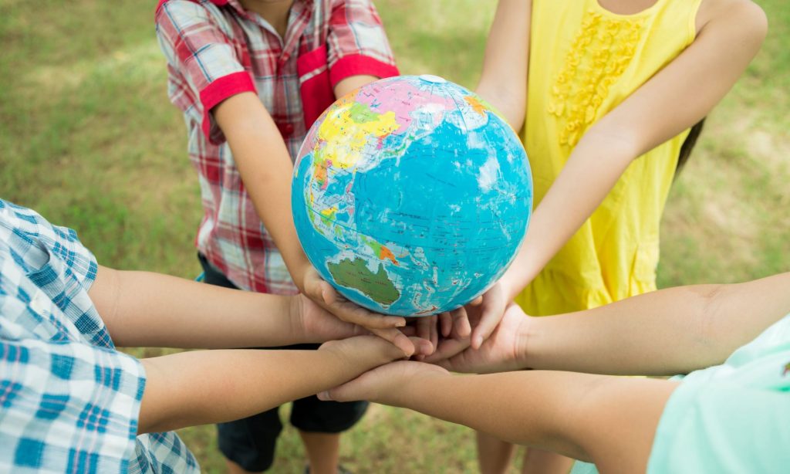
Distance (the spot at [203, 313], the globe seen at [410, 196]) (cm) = 32
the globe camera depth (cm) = 96
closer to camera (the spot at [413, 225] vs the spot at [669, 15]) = spot at [413, 225]
